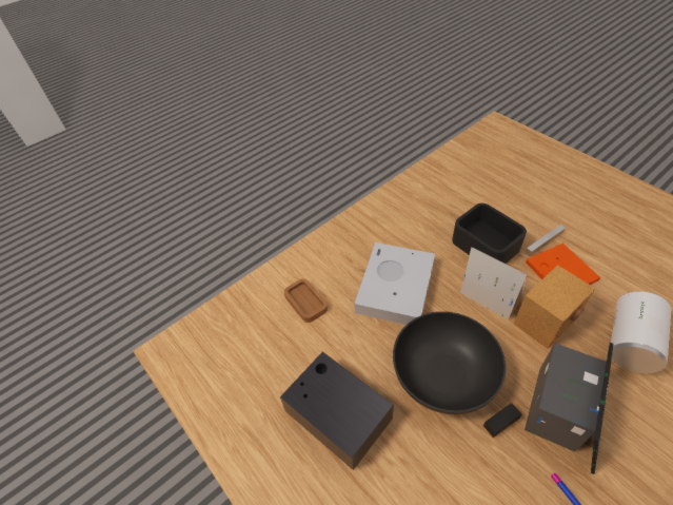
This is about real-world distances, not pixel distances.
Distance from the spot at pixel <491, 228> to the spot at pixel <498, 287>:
20 centimeters
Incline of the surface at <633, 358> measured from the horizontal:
90°
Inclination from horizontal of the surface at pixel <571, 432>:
90°
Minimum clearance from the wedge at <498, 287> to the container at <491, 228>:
3 centimeters
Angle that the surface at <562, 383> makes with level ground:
0°
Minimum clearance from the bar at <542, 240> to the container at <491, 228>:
1 centimeter
